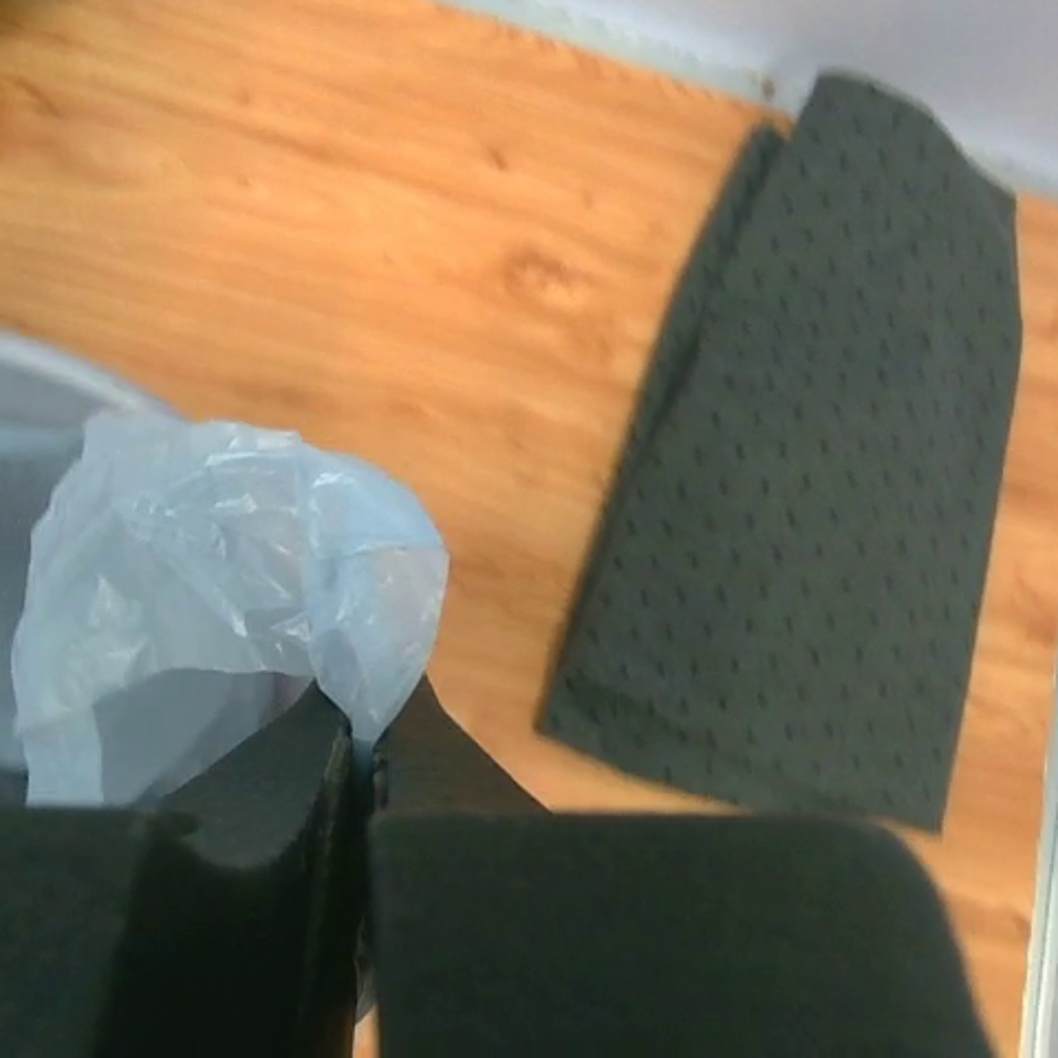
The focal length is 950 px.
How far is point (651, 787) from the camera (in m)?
0.508
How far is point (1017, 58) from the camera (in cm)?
54.1
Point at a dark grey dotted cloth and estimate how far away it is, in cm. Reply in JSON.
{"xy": [772, 627], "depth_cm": 50.7}
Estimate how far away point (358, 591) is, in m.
0.123
